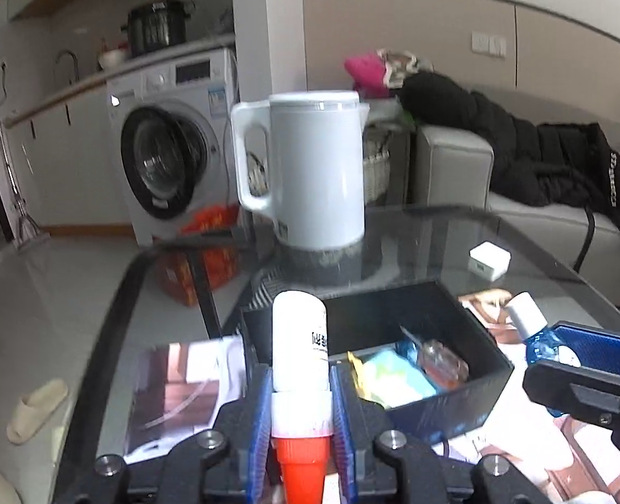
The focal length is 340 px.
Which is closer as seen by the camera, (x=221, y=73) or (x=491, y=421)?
(x=491, y=421)

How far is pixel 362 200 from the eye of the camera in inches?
20.47

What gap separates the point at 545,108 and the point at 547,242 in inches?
35.34

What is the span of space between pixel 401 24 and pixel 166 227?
4.634 feet

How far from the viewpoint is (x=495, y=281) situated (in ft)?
1.326

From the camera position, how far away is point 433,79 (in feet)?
3.236

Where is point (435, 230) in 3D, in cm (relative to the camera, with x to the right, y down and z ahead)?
(21.1, -3.9, 54.6)

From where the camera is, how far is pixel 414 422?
7.27 inches

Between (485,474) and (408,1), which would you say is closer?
(485,474)

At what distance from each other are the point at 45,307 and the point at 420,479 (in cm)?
156.9

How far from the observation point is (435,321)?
27.9 cm

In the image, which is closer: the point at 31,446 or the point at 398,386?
the point at 398,386

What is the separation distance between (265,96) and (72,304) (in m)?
1.104

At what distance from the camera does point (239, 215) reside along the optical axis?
1.082 metres

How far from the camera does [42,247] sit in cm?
165.7

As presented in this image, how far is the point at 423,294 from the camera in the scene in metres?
0.278

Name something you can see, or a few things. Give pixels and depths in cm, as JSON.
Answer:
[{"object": "white tube", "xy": [298, 355], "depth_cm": 10.7}, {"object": "open black box", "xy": [482, 361], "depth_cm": 21.6}]

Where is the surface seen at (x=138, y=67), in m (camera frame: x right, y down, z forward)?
(-0.689, -0.779, 1.125)
